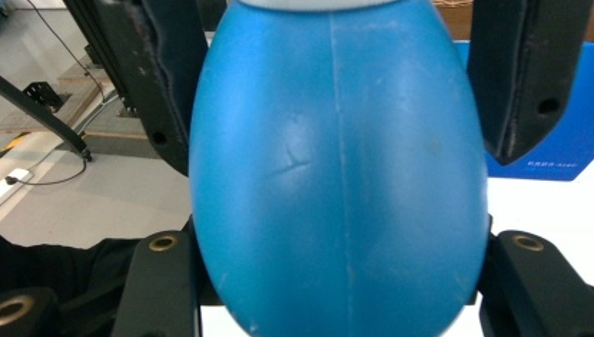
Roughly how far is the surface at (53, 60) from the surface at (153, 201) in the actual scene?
1.80 metres
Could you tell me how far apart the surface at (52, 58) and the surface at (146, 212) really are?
1.90 metres
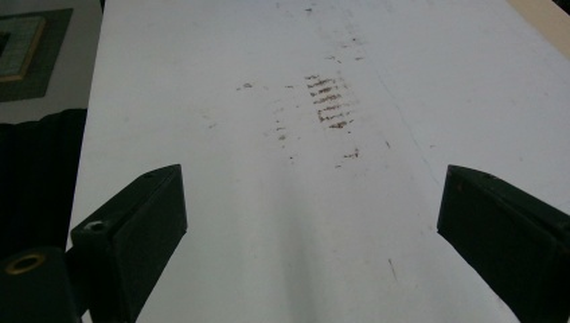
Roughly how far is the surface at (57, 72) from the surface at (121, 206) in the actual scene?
1.59 metres
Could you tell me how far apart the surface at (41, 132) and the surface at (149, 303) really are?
0.35 metres
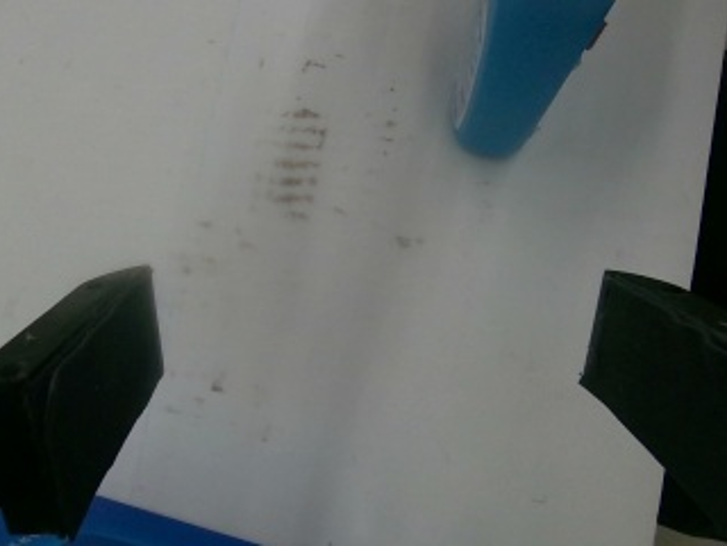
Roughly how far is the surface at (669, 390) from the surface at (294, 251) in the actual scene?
0.25 metres
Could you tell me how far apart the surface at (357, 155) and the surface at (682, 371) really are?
0.26 metres
